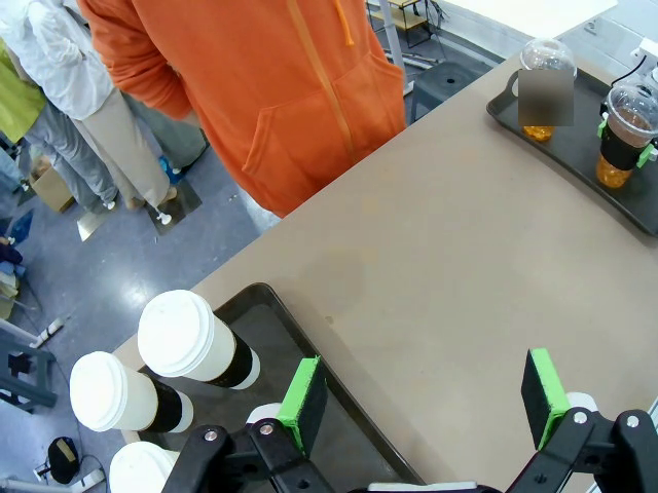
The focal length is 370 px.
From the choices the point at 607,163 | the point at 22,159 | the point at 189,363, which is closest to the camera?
the point at 189,363

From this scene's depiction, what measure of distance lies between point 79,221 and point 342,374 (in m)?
2.45

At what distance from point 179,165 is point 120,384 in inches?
75.07

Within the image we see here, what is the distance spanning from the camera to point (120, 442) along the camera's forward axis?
1361 millimetres

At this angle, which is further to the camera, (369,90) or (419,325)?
(369,90)

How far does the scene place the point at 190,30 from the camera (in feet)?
1.32

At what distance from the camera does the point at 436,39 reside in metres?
2.11

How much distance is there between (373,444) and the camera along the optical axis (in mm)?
402

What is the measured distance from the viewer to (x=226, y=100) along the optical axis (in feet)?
1.70

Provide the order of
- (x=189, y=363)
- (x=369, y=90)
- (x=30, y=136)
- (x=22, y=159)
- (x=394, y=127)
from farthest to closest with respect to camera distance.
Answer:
(x=22, y=159) > (x=30, y=136) > (x=394, y=127) > (x=369, y=90) > (x=189, y=363)

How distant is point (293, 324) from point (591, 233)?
0.45 m

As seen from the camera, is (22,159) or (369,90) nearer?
(369,90)

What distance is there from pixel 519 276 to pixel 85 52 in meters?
1.64

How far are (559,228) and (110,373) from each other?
1.997 feet

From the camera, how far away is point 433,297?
0.48 meters

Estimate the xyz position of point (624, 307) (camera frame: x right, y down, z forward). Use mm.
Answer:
(409, 77, 396)

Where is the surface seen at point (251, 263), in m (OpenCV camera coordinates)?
(-0.120, 0.018, 0.569)

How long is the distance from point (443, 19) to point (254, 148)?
205.7 centimetres

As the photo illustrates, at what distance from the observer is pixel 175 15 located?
1.250 feet

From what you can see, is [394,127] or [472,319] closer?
[472,319]

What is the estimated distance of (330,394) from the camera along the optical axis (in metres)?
0.45

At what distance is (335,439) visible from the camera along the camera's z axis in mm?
415

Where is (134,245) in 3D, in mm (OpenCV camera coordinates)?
(-1086, -32, 1891)
